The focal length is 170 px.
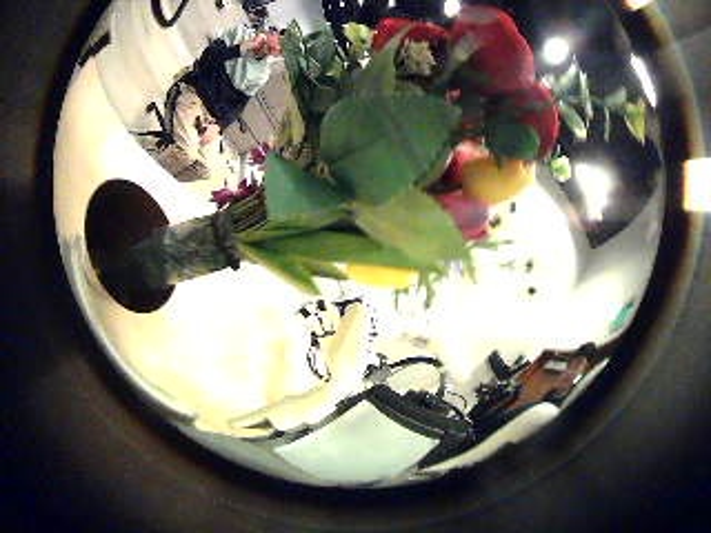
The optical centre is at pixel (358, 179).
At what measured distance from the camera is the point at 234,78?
0.77m

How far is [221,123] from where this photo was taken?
0.86 metres

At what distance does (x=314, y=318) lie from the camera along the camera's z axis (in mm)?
302

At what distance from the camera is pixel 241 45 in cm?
60.6

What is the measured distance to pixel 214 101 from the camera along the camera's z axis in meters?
0.74
